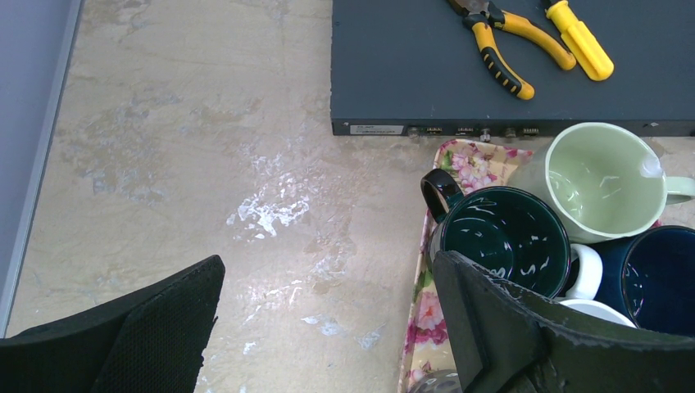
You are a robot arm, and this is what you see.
<question>Does the tray seen at <481, 164> lie more than 0.5 meters away from the gripper's fingertips in a direct line? Return a boolean.</question>
<answer>false</answer>
<question>The dark teal cup seen at <500, 225> right of hand? Return a boolean.</question>
<answer>true</answer>
